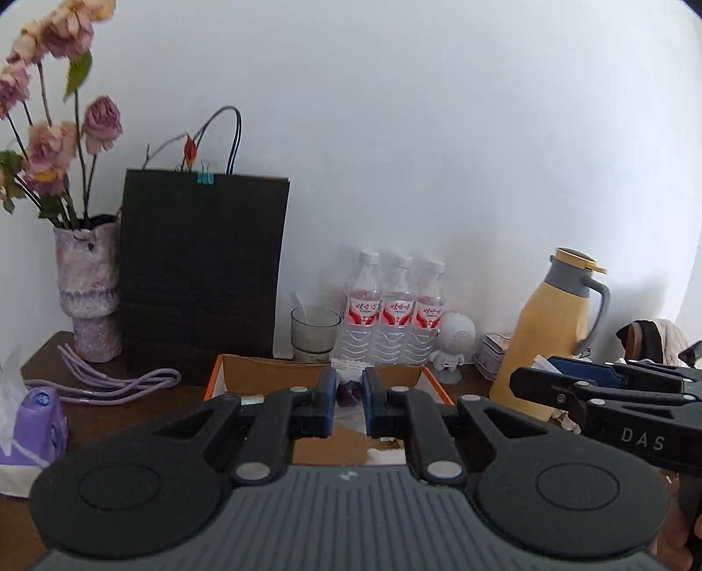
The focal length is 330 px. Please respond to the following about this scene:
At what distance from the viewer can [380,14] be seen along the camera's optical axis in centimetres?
41.7

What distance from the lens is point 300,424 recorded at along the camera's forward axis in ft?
0.30

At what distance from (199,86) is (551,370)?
58.9cm

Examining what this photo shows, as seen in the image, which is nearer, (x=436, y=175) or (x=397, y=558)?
(x=397, y=558)

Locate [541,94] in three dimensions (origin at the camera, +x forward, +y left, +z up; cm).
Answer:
(51.0, -40.5, 42.3)

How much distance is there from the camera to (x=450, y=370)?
636mm

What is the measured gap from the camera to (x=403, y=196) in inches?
21.71

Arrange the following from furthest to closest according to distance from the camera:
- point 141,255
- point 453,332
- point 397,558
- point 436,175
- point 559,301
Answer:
point 453,332
point 436,175
point 559,301
point 141,255
point 397,558

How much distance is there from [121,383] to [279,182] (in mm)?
384

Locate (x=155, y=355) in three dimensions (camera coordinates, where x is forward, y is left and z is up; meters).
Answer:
(0.452, 0.311, -0.097)

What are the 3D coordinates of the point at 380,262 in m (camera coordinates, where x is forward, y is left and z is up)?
(0.568, -0.053, 0.056)

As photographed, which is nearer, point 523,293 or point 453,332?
point 453,332

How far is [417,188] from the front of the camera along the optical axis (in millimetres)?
550

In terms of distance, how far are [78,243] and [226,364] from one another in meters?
0.30

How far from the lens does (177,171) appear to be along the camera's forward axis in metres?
0.39

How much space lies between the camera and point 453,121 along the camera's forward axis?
0.51 metres

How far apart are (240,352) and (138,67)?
1.736 feet

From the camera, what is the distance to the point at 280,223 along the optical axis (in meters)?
0.42

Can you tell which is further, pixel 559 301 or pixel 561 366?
pixel 559 301

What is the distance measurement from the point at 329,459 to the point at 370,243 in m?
0.36

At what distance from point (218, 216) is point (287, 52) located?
303mm

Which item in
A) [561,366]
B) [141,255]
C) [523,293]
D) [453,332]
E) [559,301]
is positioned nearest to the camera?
[561,366]

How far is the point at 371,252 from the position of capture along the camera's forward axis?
54.2cm
